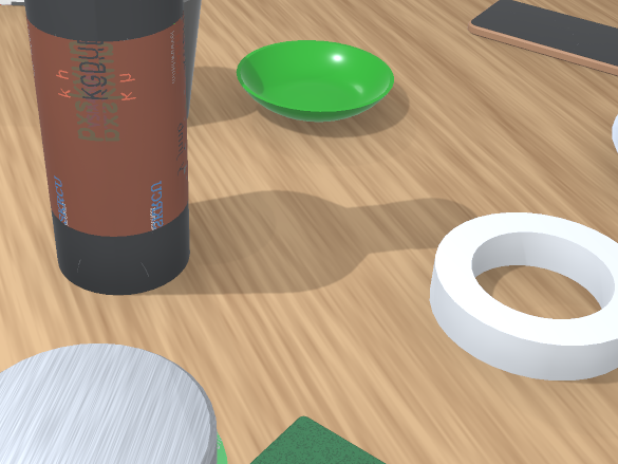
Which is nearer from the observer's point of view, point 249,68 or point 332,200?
point 332,200

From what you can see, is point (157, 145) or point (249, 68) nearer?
point (157, 145)

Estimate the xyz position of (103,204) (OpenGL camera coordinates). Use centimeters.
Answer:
(-10.6, 1.4, -48.9)

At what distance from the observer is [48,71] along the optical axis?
454mm

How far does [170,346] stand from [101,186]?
8.9cm

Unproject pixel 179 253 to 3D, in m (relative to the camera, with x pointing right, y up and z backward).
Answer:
(-0.073, -0.012, -0.533)

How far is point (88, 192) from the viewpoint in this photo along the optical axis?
486 millimetres

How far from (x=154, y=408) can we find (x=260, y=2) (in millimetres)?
635

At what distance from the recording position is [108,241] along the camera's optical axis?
1.648 ft

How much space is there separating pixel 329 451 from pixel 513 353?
0.136m

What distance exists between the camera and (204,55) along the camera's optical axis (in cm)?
77.2

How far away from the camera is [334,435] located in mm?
397

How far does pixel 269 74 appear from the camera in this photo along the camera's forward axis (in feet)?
2.395

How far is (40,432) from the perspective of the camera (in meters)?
0.276

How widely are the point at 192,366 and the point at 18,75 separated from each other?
0.350 m

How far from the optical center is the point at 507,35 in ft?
2.669
